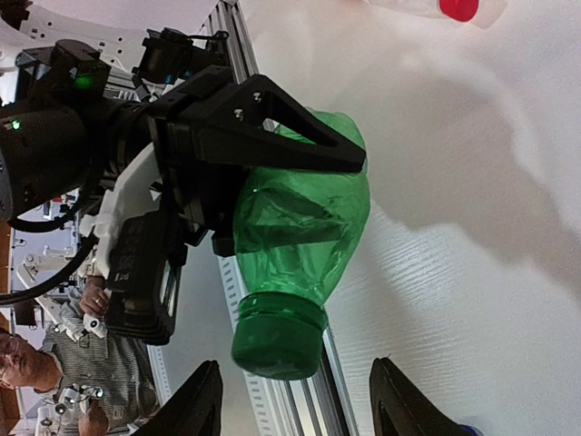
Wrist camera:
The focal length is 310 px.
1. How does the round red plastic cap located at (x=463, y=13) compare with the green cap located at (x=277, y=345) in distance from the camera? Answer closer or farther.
Farther
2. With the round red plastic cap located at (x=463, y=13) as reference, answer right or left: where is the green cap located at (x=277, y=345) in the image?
Left
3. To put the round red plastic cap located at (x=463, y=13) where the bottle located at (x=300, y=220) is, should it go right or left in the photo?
Left
